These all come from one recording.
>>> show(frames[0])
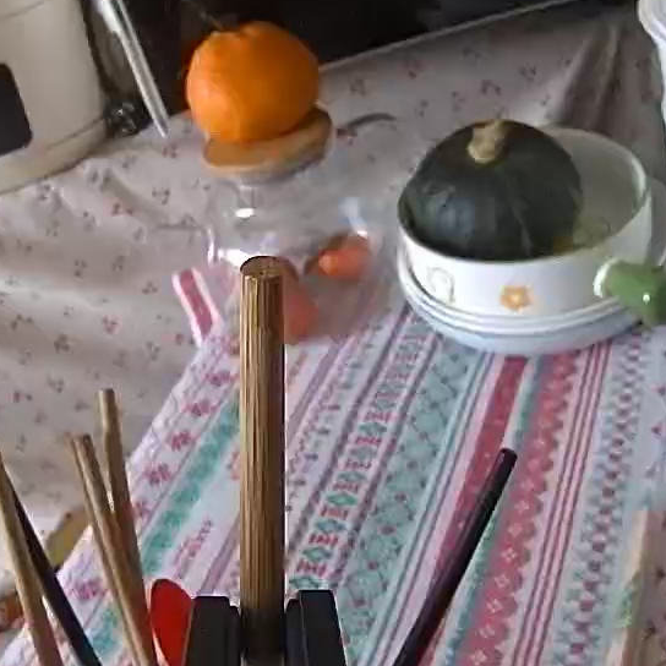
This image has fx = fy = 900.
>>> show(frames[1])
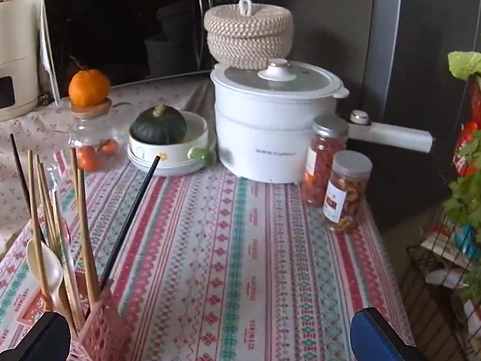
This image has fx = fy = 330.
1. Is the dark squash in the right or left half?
left
